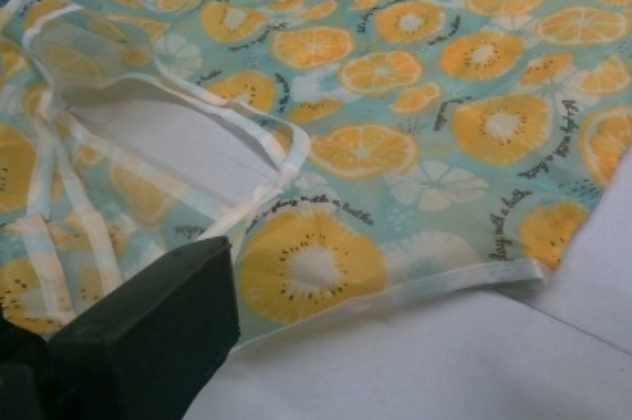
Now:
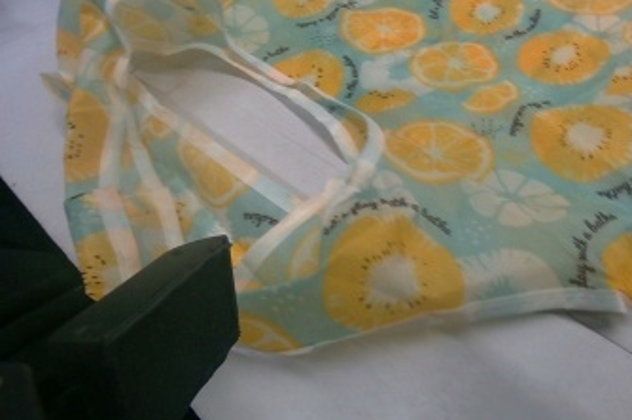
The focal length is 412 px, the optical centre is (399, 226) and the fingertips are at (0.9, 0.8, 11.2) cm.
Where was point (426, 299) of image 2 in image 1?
[348, 285]
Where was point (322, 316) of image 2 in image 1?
[245, 312]
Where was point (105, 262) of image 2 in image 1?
[25, 285]
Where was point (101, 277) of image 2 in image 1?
[21, 300]
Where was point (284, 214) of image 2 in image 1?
[212, 222]
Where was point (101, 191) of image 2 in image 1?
[25, 219]
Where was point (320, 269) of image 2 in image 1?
[238, 265]
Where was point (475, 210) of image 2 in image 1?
[397, 200]
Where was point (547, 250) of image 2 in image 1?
[466, 229]
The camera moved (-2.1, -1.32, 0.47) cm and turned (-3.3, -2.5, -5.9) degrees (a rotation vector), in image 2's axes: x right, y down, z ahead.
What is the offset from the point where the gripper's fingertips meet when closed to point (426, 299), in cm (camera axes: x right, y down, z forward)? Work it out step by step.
In image 1: (348, 285)
Lens distortion: small
With the camera's turn undone = (348, 285) rotated by (3.3, 2.5, 5.9) degrees = (362, 256)
Parallax in x = 362 - 426 = -64 px
Pixels from centre = 362 - 399 = -37 px
Depth = (focal length · move right - pixels from centre · move ahead) / parallax = (412 · (-2.1) - (-37) · 0.47) / (-64) = (-865.2 - (-17.39)) / (-64) = -847.81 / (-64) = 13.2 cm
Right of the camera = (x - centre x) · depth / focal length = (426 - 399) · 13.2 / 412 = 0.9 cm
Down from the camera = (y - centre y) · depth / focal length = (299 - 226) · 13.2 / 412 = 2.3 cm
From the fingertips = (right, down, depth) - fingertips = (0.9, 2.3, 13.2) - (0.9, 0.8, 11.2) = (0.0, 1.5, 2.0) cm
Between the fingers? no
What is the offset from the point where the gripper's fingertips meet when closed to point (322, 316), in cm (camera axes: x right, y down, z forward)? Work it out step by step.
In image 1: (245, 312)
Lens distortion: small
With the camera's turn undone = (245, 312) rotated by (3.3, 2.5, 5.9) degrees = (260, 272)
Parallax in x = 260 - 322 = -62 px
Pixels from centre = 260 - 399 = -139 px
Depth = (focal length · move right - pixels from centre · move ahead) / parallax = (412 · (-2.1) - (-139) · 0.47) / (-62) = (-865.2 - (-65.33)) / (-62) = -799.87 / (-62) = 12.9 cm
Right of the camera = (x - centre x) · depth / focal length = (322 - 399) · 12.9 / 412 = -2.4 cm
Down from the camera = (y - centre y) · depth / focal length = (316 - 226) · 12.9 / 412 = 2.8 cm
From the fingertips = (right, down, depth) - fingertips = (-2.4, 2.8, 12.9) - (0.9, 0.8, 11.2) = (-3.3, 2.0, 1.7) cm
Between the fingers? no
